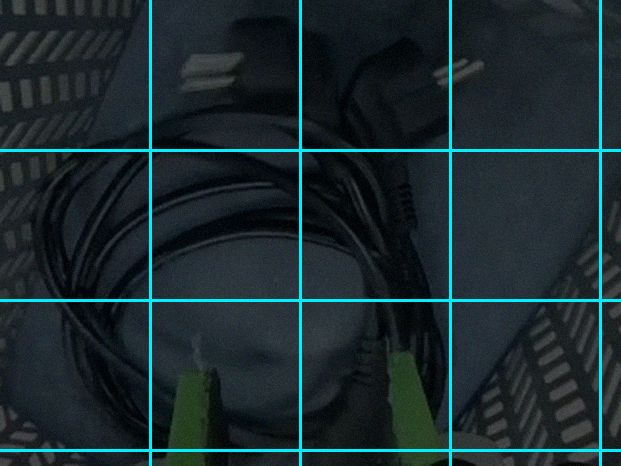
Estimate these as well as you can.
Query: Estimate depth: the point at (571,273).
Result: 26.5 cm
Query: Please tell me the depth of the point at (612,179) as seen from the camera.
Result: 26.1 cm
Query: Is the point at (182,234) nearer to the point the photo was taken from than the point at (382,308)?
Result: No
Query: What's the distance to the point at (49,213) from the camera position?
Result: 27.7 cm
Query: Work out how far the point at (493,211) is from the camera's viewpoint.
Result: 27.3 cm
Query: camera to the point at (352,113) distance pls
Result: 23.8 cm
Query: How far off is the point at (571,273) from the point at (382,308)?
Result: 7.9 cm
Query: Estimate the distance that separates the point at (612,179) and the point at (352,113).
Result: 10.9 cm
